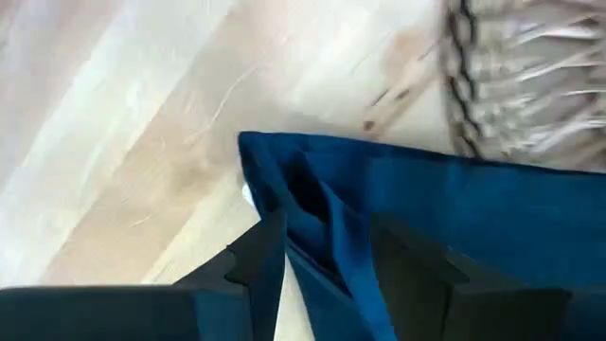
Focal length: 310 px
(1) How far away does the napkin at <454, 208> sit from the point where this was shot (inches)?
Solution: 5.9 in
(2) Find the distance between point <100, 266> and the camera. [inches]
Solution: 6.7 in
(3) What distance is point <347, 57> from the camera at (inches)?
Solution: 5.7 in
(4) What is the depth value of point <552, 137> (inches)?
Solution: 5.5 in
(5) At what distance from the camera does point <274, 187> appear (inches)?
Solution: 5.9 in
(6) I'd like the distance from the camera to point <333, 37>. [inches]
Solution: 5.7 in
